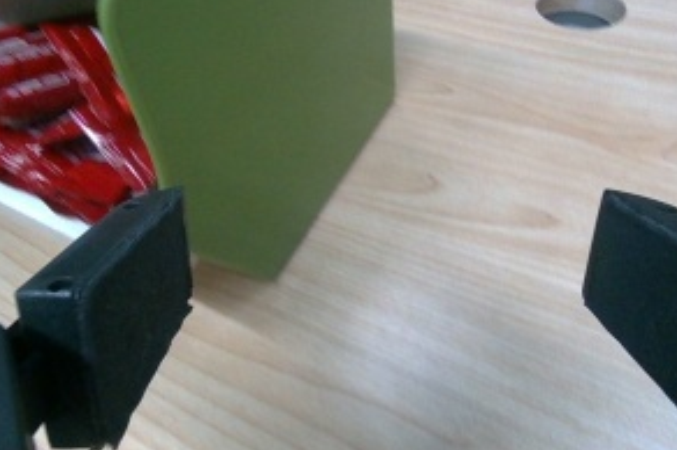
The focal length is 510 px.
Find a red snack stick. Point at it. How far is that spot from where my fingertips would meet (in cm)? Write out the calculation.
Where the fingertips would meet: at (377, 223), depth ≈ 11.2 cm
Red snack stick: at (40, 96), depth ≈ 16.5 cm
Forward = object depth − fingertip depth = 16.5 − 11.2 = 5.3 cm
Right of the fingertips ≈ -10.6 cm
Down from the fingertips ≈ -3.9 cm
Distance = √(forward² + right² + down²) = √(5.3² + (-10.6)² + (-3.9)²) = 12.5 cm
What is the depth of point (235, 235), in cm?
16.0
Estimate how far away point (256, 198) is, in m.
0.164
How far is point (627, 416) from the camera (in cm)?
15.2
